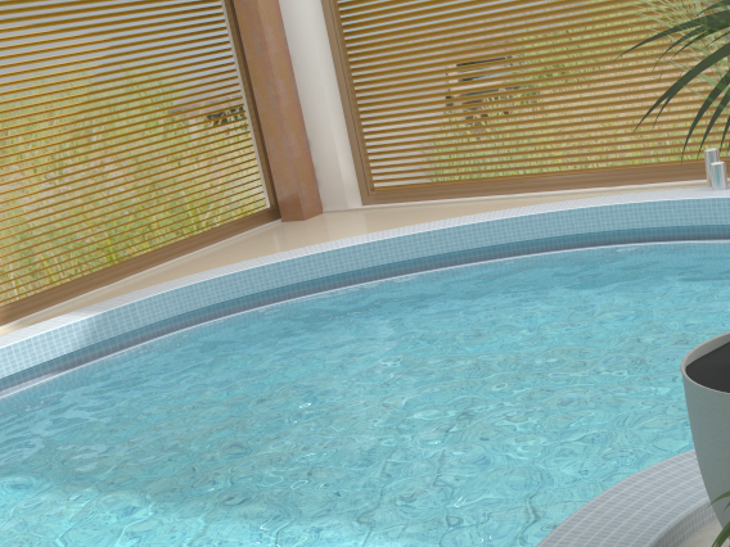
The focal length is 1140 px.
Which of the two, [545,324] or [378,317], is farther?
[378,317]

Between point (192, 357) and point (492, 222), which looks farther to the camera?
point (492, 222)

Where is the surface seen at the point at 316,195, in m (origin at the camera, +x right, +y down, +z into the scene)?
(-0.47, -0.77, 11.39)

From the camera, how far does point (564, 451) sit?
5054 mm

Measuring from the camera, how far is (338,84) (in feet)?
36.6

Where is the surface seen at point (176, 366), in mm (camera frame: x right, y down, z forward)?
(-1280, 637, 7831)

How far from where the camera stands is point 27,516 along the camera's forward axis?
5632 millimetres

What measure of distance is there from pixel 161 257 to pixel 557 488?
6375 mm

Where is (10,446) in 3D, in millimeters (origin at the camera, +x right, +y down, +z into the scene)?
(-2088, 1024, 6822)

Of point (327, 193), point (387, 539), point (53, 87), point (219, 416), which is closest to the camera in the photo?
point (387, 539)

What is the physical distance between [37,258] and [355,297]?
27.4 ft

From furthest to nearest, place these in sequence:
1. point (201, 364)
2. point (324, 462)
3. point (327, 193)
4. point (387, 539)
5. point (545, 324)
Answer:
1. point (327, 193)
2. point (201, 364)
3. point (545, 324)
4. point (324, 462)
5. point (387, 539)

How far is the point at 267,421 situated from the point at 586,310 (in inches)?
86.9

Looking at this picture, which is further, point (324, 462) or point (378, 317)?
point (378, 317)

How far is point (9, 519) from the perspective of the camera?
565 cm

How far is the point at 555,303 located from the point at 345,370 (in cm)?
152

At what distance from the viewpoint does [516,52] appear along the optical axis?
1021 centimetres

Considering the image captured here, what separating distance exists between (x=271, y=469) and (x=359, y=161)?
609 centimetres

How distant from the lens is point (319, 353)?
743 centimetres

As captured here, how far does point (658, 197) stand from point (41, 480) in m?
4.90

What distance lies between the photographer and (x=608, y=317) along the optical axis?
6913 mm

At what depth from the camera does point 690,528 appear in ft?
11.6

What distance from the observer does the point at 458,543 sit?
4.39 meters
